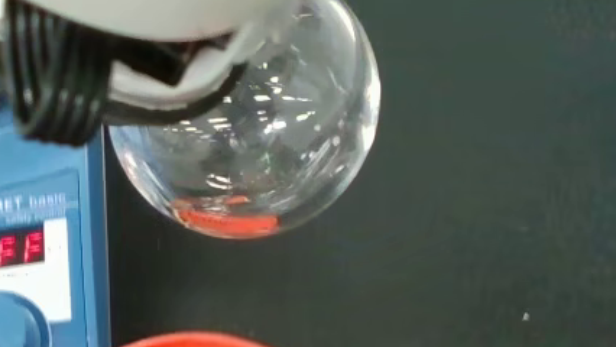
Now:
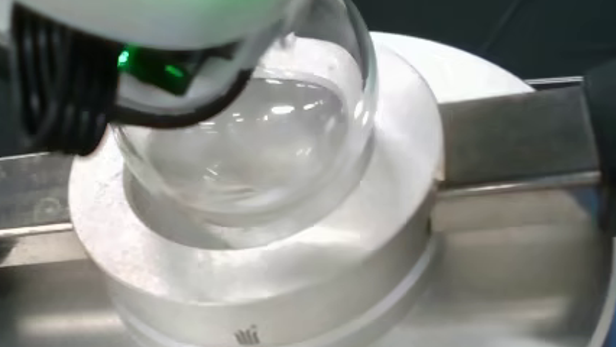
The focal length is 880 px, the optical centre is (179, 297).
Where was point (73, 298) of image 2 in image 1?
out of view
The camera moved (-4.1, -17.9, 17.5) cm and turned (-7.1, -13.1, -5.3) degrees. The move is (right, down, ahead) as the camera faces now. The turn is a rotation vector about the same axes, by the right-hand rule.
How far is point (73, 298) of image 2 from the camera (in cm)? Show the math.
Match in image 1: out of view, so can't triangulate
Estimated depth ≈ 20.7 cm
